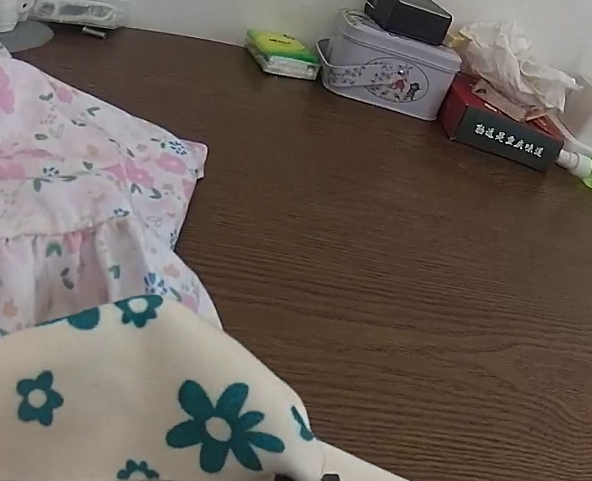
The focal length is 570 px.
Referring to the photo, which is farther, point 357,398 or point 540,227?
point 540,227

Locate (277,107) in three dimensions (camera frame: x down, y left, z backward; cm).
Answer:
(-9.9, 1.3, -41.0)

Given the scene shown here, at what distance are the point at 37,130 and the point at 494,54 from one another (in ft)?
1.21

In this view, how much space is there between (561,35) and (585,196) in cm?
16.7

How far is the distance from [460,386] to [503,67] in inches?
12.32

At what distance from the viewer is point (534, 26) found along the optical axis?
0.49 m

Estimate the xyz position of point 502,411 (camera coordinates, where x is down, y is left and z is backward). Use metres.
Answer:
(0.074, -0.094, -0.234)

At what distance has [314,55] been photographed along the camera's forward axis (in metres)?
0.48

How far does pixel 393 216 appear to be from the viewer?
33.2 cm

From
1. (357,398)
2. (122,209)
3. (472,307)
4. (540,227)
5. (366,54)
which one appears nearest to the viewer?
(122,209)

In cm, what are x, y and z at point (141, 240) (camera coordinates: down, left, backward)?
(-0.1, 4.8, -17.1)

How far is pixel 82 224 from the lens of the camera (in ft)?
0.56

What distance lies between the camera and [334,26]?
0.50m

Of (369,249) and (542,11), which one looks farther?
(542,11)

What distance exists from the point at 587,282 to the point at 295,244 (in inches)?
8.34

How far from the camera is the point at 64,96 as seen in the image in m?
0.25

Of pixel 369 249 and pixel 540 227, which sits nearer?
pixel 369 249

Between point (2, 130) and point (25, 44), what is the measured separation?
234 mm

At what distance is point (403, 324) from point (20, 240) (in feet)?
0.57

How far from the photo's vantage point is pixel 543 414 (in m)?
0.24

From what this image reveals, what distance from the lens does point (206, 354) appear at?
0.484 ft

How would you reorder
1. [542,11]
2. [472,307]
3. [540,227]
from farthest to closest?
[542,11], [540,227], [472,307]

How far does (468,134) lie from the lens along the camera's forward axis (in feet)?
1.49
